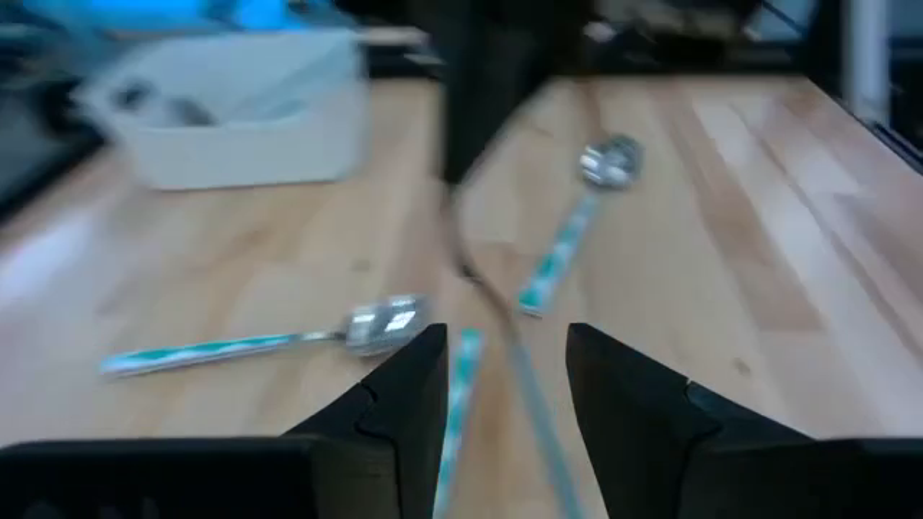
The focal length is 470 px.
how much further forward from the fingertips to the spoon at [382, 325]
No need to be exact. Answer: 5in
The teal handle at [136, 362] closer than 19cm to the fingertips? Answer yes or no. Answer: no
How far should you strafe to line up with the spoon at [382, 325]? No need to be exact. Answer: 2in to the left
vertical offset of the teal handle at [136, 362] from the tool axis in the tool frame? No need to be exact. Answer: 3in down
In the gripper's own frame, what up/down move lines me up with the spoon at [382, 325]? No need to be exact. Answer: 3in down
